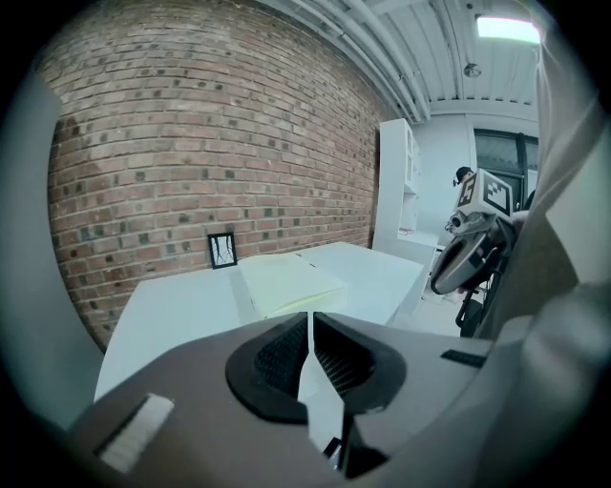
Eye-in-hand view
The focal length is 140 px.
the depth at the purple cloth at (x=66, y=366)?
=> not in frame
Where in the image do you see the brick wall, and how far from the camera (in millimeters)?
=> (x=190, y=143), 411 millimeters
